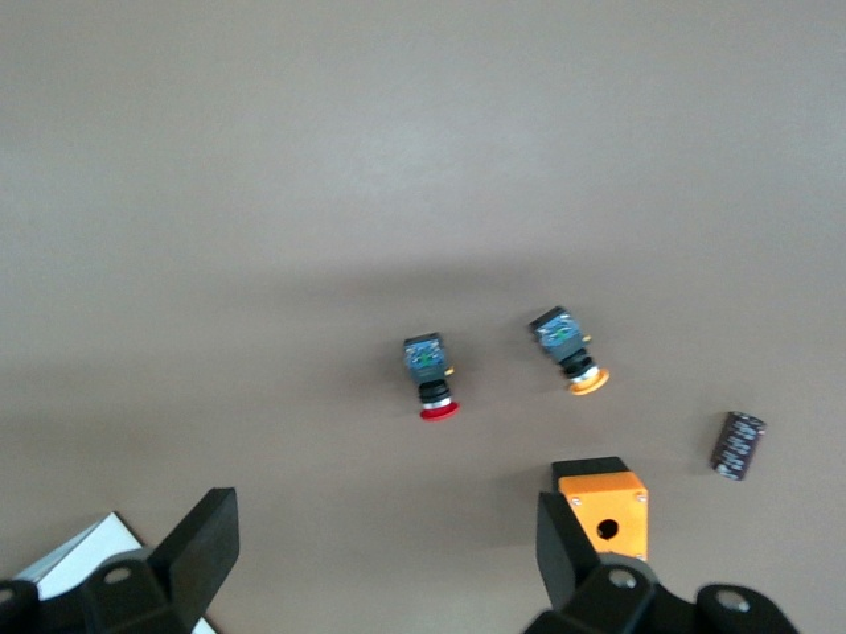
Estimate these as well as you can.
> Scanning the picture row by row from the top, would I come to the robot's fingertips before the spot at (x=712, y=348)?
no
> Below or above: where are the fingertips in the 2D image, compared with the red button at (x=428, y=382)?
below
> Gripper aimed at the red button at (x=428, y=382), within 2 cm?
no
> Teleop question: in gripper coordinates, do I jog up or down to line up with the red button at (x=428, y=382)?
down
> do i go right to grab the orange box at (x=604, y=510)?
yes
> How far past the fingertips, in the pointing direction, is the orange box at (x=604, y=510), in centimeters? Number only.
28.4
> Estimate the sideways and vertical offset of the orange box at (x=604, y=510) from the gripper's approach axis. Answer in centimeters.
right: 17.6, down: 14.9
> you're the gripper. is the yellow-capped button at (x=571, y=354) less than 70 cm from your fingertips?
yes
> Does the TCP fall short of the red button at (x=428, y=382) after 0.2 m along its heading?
yes
